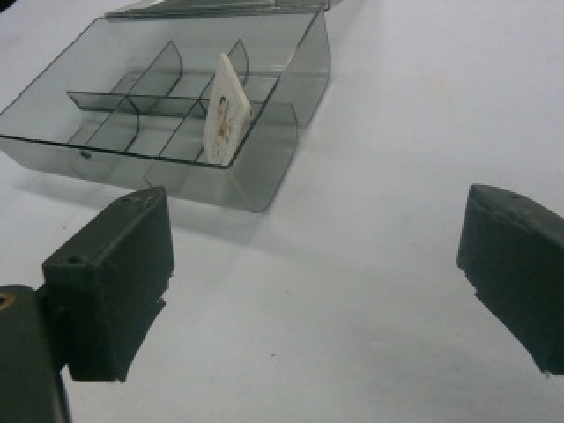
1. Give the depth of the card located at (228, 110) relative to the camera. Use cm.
18.4 cm.
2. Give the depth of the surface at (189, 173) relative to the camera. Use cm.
17.6 cm.
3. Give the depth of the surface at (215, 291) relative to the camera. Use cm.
17.9 cm.
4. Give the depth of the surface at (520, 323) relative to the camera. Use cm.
7.8 cm.
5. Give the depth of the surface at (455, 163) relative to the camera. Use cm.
18.6 cm.
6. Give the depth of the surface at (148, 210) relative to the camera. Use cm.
8.5 cm.
